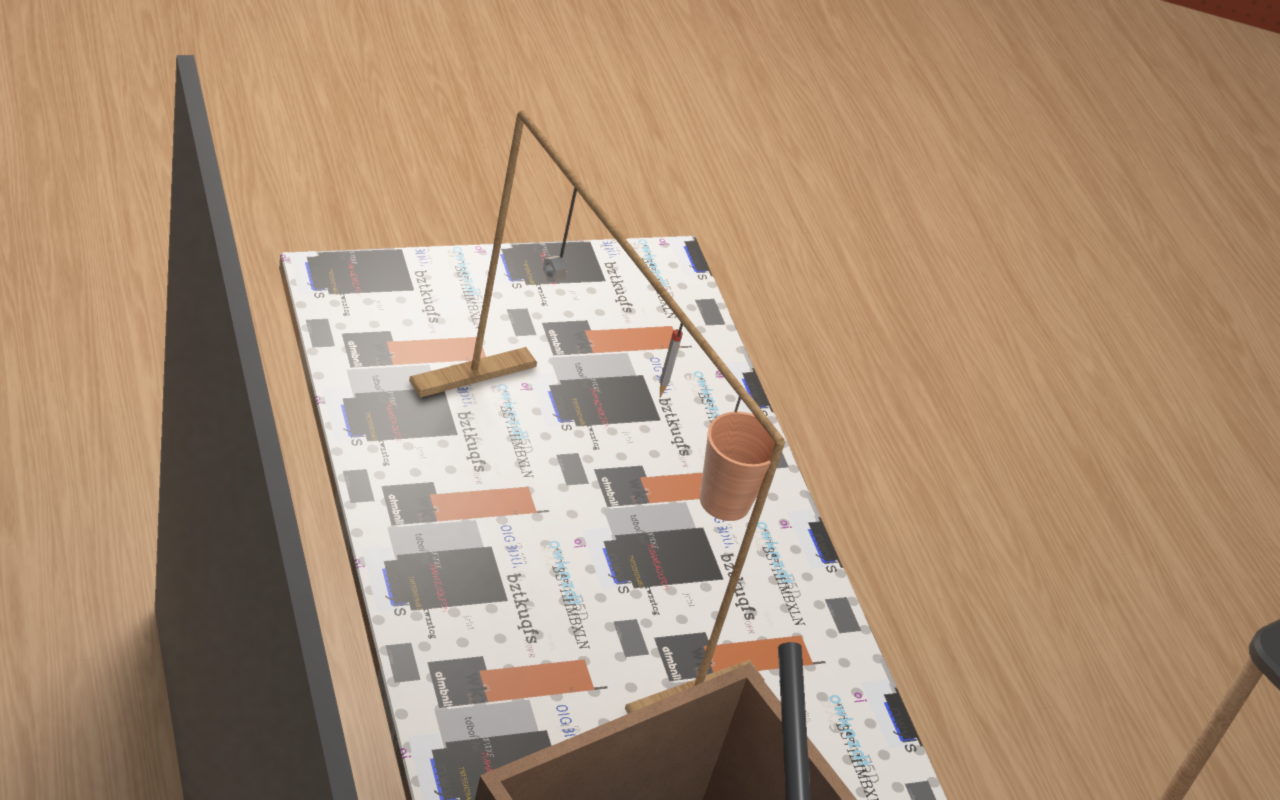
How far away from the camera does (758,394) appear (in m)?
2.562

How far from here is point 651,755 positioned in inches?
76.58

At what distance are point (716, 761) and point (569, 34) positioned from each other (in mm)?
2532

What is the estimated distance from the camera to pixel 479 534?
2.307 meters

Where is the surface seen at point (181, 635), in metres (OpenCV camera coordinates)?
(-0.603, 0.310, 2.691)

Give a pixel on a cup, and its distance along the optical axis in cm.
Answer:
(734, 465), 193.6 cm

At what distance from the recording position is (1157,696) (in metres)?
3.274

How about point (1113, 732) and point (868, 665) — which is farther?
point (1113, 732)

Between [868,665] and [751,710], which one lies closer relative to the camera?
[751,710]

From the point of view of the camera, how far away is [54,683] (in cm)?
289.5

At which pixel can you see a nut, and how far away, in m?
(554, 269), 2.211 m

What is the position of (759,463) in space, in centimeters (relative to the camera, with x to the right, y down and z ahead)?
(11.7, 6.2, 200.3)

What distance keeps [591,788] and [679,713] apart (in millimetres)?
109

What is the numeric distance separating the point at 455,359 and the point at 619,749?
0.741 meters

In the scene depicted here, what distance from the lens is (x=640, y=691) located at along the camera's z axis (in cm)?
219.0

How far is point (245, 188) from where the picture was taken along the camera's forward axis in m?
3.742

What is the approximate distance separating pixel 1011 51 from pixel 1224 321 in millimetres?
898

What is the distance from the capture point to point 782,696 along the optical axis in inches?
71.65
